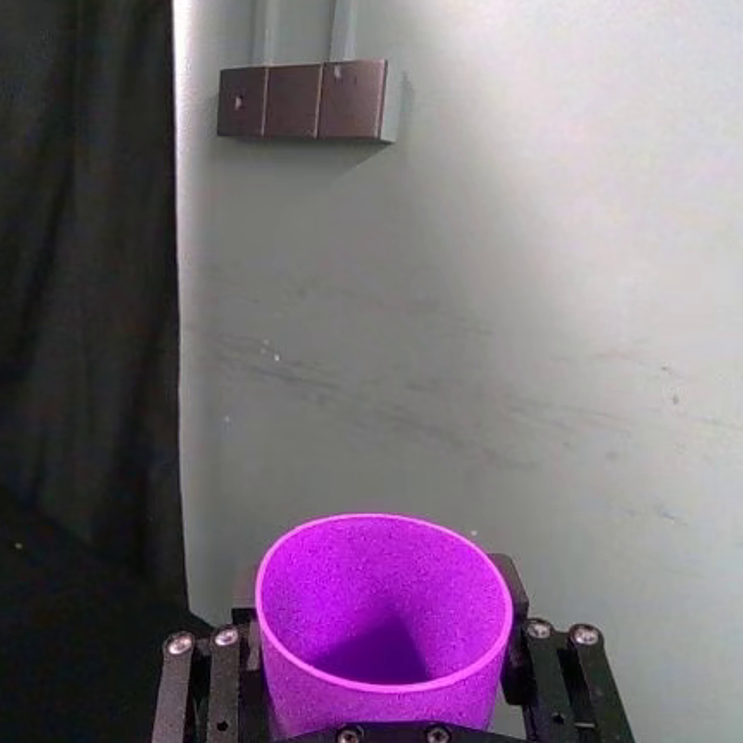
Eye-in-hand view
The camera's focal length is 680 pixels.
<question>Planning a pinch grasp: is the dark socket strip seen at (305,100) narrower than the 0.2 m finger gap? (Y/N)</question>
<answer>Y.</answer>
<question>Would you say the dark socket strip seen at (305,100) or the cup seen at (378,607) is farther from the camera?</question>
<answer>The dark socket strip.</answer>
